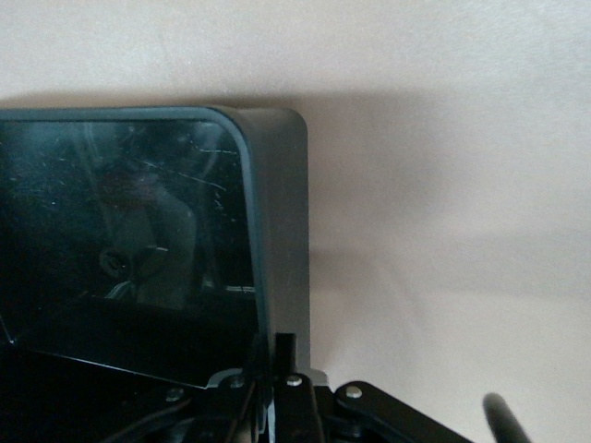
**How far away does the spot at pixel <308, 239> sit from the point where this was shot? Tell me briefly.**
Estimated at 23cm.

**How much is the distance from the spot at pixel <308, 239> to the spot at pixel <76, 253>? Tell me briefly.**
Best guess: 21cm.

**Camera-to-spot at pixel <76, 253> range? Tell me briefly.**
30cm.

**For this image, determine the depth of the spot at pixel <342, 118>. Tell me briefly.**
It's 20cm away.

